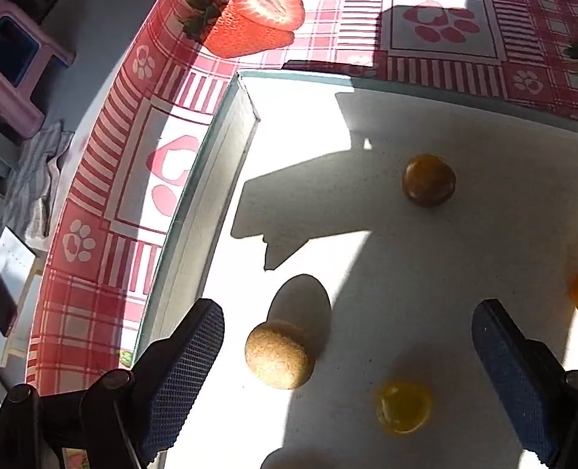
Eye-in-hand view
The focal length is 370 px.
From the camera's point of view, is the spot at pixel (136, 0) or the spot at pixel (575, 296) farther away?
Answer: the spot at pixel (136, 0)
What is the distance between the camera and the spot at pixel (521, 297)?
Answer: 5.3 inches
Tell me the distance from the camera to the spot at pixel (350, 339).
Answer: 5.7 inches
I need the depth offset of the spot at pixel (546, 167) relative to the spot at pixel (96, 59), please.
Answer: -38.6 inches
